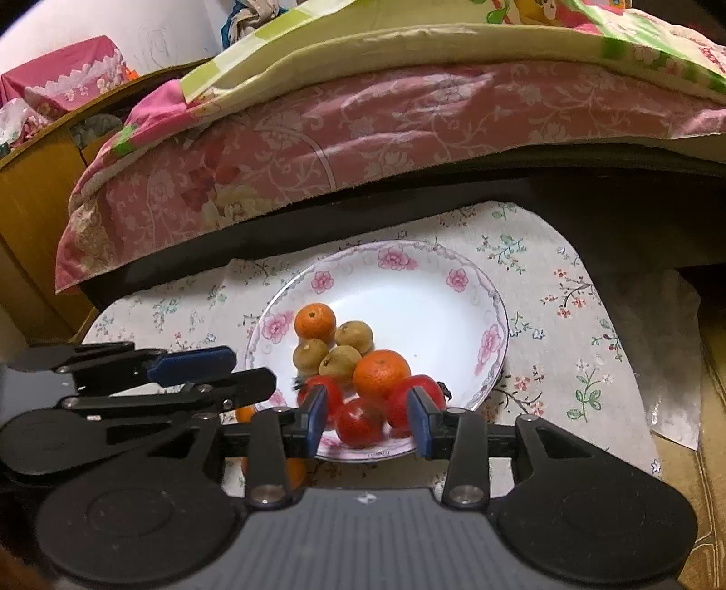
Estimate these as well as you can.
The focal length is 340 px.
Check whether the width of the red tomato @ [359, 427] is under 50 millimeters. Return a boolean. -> True
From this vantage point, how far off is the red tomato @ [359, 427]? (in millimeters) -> 175 millimeters
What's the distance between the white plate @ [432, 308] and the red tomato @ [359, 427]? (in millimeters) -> 117 millimeters
